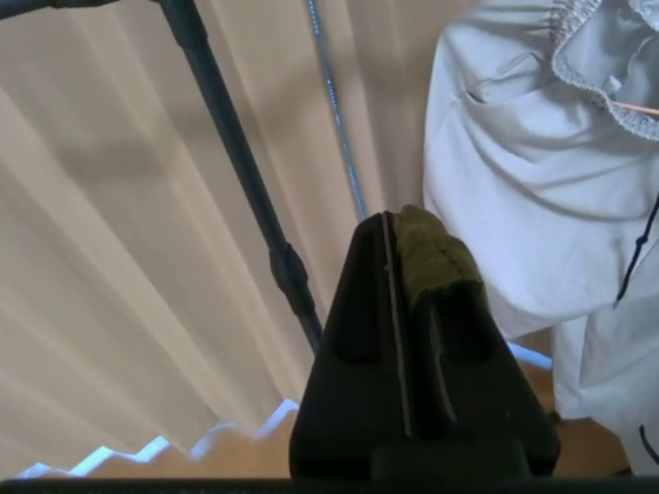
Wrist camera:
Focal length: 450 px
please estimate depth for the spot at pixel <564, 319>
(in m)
0.586

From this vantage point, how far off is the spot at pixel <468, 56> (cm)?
49.2

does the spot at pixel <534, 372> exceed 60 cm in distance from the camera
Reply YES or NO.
YES

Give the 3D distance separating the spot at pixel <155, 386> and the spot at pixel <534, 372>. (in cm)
91.5

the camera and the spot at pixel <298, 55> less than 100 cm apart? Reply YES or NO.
YES

